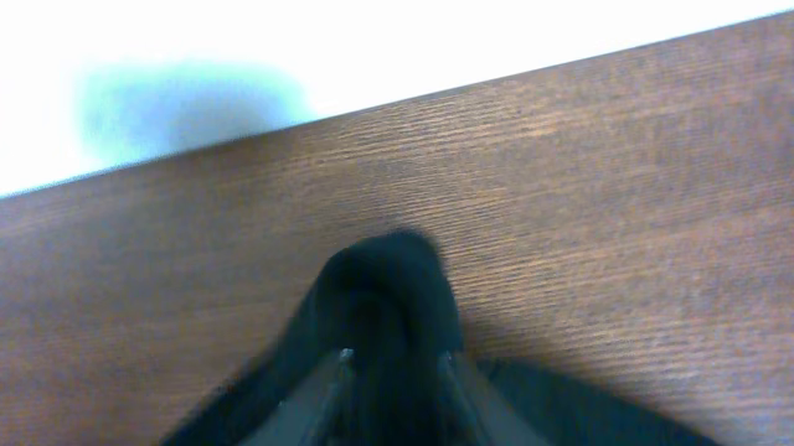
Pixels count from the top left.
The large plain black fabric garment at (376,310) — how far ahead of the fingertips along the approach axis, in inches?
2.0 inches along the approach axis.
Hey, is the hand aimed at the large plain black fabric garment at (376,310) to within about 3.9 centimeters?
Yes
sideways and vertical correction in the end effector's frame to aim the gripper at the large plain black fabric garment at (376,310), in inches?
Move 0.3 inches left and 0.8 inches down.
